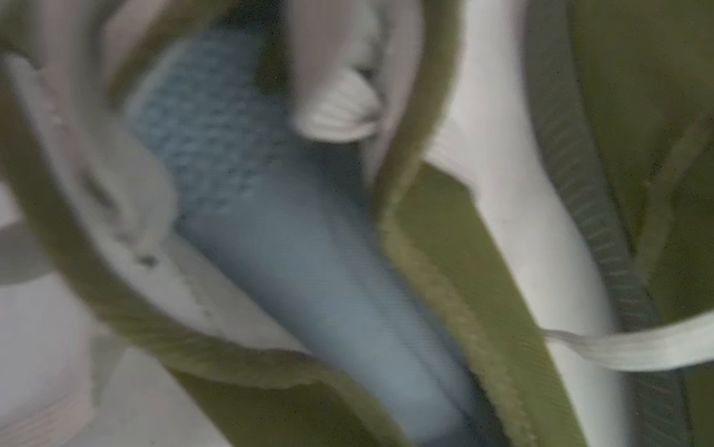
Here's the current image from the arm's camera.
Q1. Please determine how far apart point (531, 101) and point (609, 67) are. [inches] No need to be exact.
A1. 1 in

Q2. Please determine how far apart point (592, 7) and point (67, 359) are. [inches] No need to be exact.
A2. 8 in

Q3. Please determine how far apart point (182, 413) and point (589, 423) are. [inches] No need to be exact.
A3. 6 in

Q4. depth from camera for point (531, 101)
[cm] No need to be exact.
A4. 17 cm

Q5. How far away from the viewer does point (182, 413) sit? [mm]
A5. 125 mm

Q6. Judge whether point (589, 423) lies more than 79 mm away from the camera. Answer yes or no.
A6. yes

